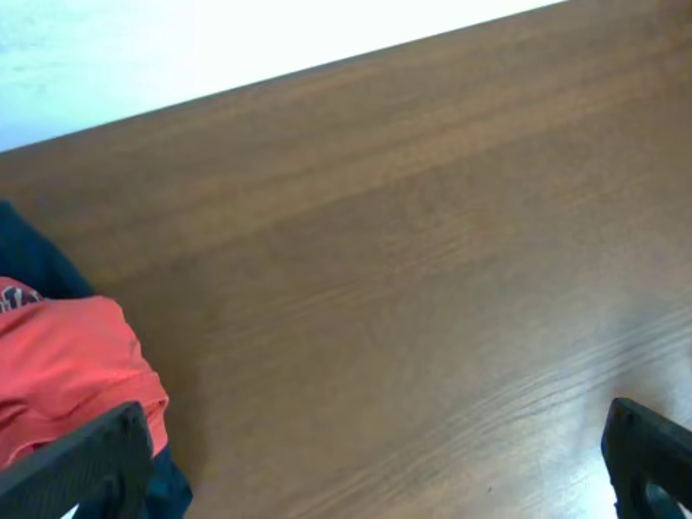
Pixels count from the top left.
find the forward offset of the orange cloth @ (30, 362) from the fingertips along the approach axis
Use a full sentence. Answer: The approach depth from the fingertips to the orange cloth @ (30, 362) is about 162 millimeters.
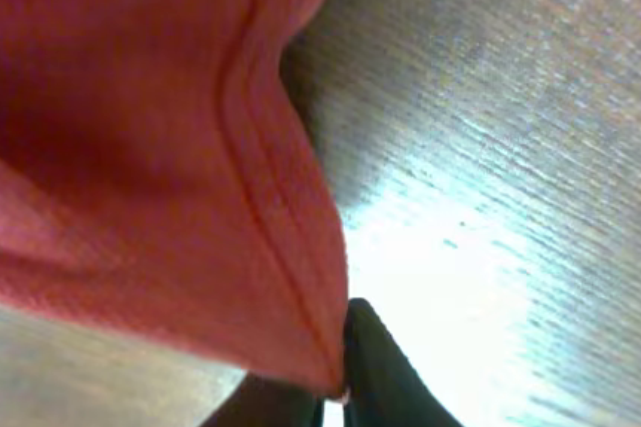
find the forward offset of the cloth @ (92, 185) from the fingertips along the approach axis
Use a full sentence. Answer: The approach depth from the fingertips to the cloth @ (92, 185) is about 12 millimeters.
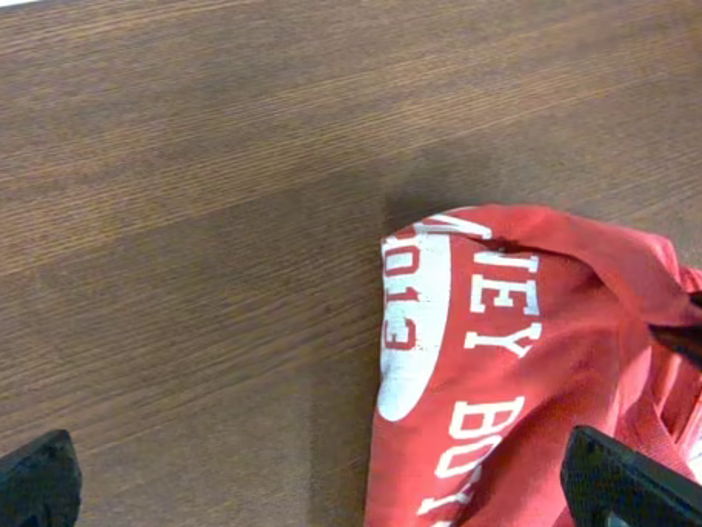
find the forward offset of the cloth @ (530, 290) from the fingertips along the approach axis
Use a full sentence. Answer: The approach depth from the fingertips to the cloth @ (530, 290) is about 164 millimeters.
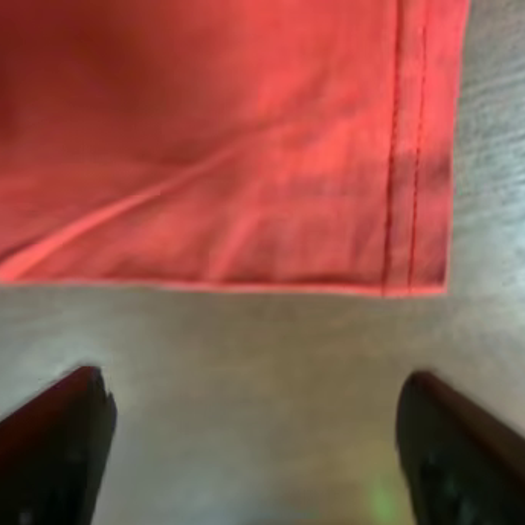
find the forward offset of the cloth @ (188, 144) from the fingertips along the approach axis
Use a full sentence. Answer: The approach depth from the fingertips to the cloth @ (188, 144) is about 66 millimeters.
